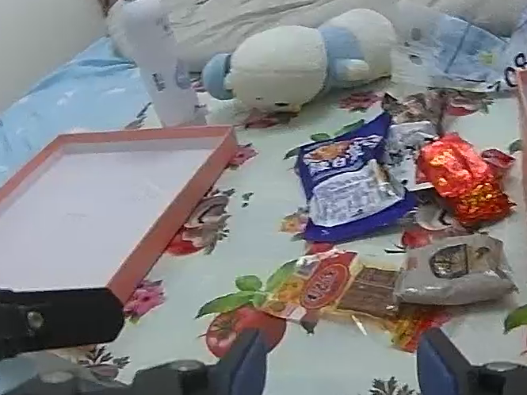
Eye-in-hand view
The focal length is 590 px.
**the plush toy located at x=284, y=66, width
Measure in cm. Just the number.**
10.0

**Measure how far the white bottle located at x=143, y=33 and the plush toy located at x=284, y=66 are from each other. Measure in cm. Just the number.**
17.8

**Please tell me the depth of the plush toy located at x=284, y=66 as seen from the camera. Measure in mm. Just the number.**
709

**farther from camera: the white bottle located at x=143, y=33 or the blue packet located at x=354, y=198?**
white bottle

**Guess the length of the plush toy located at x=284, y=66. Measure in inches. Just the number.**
10.0

